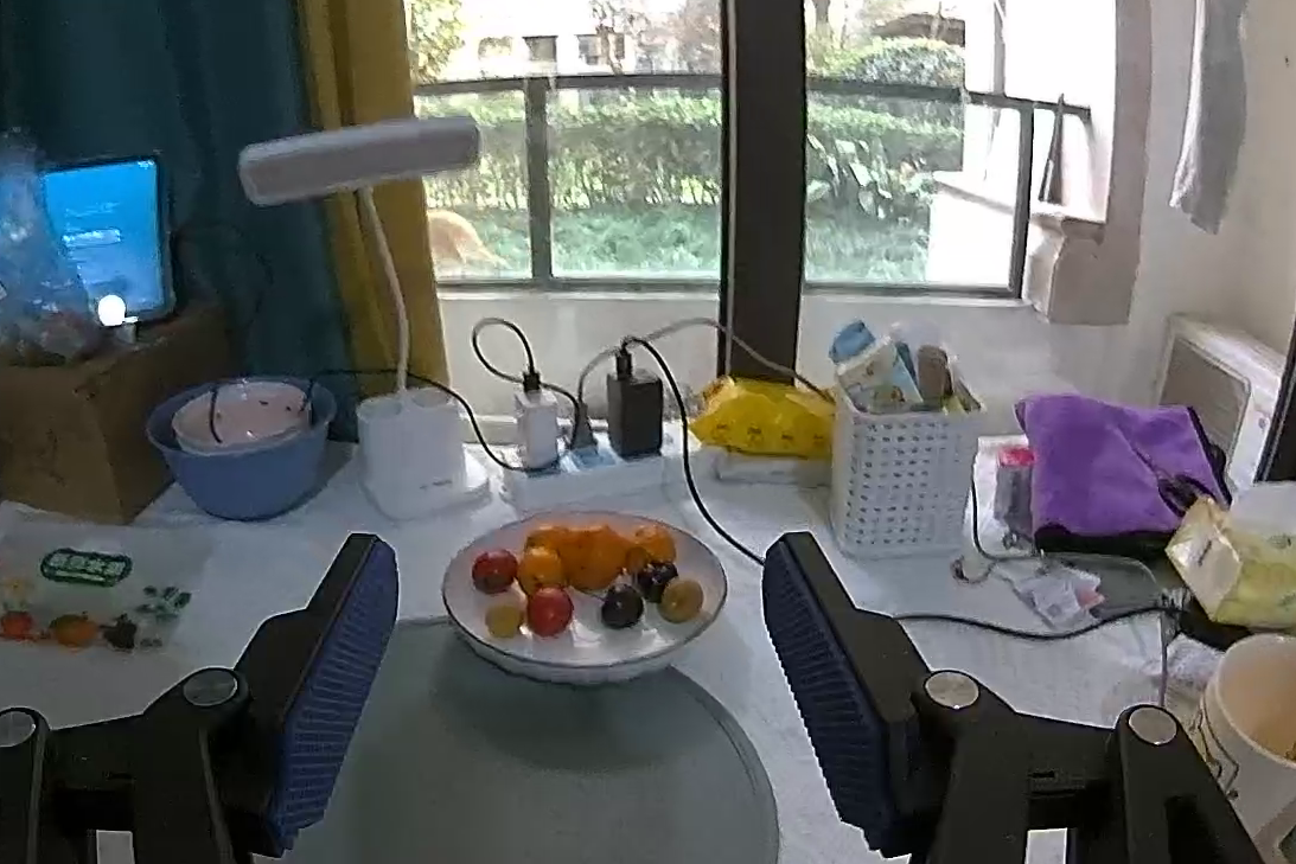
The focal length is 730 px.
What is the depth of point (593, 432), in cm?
64.5
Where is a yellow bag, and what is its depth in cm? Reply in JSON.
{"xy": [763, 418], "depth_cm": 60.5}
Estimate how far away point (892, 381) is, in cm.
48.1
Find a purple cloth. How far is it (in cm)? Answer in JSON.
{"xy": [1112, 461], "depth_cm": 47.0}
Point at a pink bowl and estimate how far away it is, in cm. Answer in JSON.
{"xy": [246, 415], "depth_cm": 60.5}
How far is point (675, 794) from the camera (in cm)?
31.0
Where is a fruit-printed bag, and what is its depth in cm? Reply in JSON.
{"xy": [78, 589], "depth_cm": 43.6}
